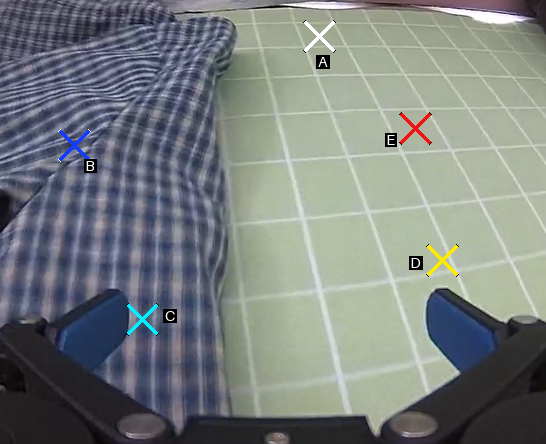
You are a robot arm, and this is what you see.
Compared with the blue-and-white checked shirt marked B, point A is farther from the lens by 18cm.
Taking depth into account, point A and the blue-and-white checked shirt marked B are 26cm apart.
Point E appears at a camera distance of 31cm.
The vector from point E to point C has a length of 23cm.
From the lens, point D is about 24cm away.
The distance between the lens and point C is 18cm.
